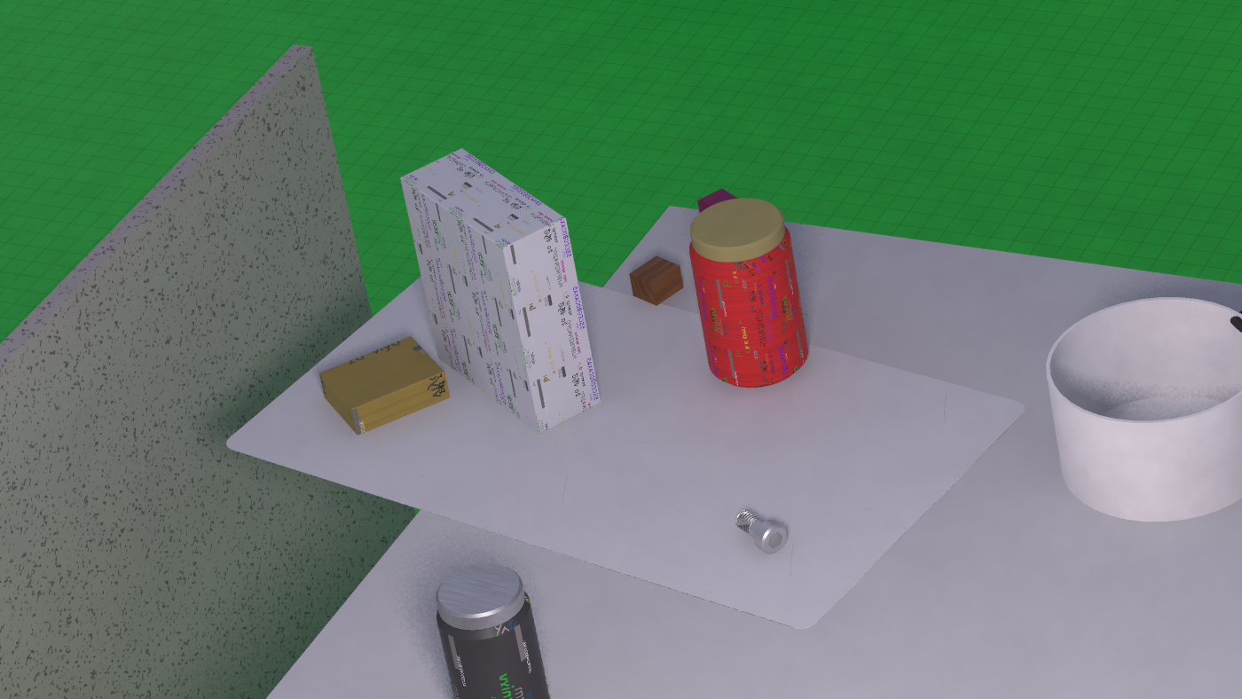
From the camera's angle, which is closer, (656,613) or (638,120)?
(656,613)

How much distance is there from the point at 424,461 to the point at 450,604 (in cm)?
39.3

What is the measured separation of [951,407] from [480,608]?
0.520 metres

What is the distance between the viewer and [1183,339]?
11.570ft

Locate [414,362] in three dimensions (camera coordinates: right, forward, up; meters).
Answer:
(-0.172, 3.724, -0.011)

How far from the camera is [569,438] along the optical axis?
11.957 feet

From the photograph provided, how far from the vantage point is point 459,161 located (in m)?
3.677

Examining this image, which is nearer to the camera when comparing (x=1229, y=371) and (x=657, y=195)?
(x=1229, y=371)

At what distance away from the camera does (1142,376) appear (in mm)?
3550

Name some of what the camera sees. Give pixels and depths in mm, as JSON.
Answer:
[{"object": "pot", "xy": [1151, 408], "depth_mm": 3549}, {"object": "block", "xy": [656, 280], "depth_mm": 3779}]

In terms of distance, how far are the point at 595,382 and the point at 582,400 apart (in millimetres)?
18

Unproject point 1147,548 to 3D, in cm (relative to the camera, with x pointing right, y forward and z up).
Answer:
(40.1, 340.5, -15.2)

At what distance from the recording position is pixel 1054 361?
347.8 cm

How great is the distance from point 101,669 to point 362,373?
36.9cm

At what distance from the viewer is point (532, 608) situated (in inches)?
136.26

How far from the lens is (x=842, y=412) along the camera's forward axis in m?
3.615

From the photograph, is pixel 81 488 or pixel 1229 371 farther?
pixel 81 488

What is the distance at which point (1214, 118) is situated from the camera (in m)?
5.493
